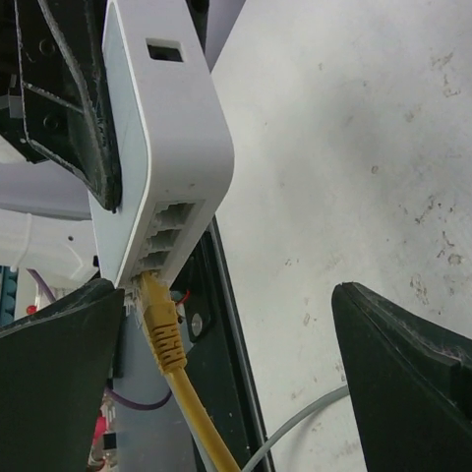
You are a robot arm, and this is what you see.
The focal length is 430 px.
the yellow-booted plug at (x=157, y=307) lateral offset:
left: 2.3 cm
